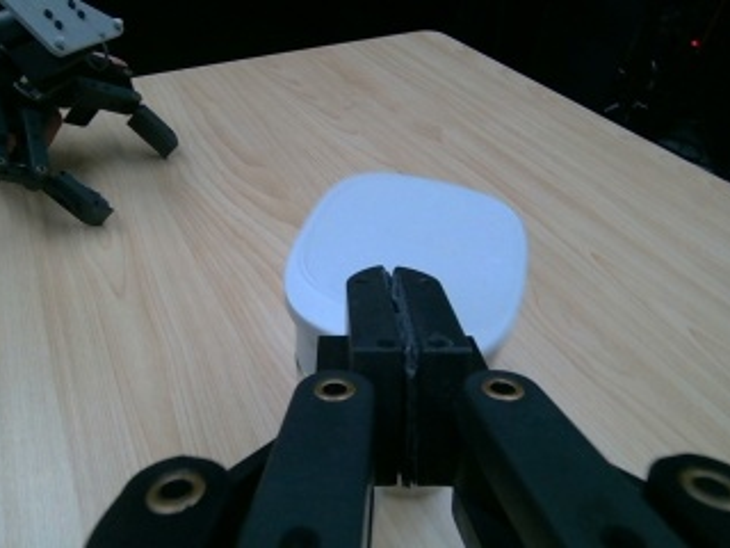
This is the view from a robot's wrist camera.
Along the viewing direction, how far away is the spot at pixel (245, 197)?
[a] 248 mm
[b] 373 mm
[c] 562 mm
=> b
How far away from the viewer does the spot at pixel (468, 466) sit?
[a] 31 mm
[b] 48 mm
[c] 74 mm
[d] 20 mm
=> c
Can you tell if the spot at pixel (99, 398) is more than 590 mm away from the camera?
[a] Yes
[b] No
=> b
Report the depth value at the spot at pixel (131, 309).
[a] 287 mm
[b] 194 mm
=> a
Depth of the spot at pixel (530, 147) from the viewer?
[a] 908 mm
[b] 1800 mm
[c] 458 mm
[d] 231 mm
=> c
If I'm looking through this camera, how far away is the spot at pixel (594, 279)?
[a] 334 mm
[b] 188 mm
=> a
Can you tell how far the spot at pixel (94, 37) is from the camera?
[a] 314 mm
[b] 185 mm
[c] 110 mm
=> a
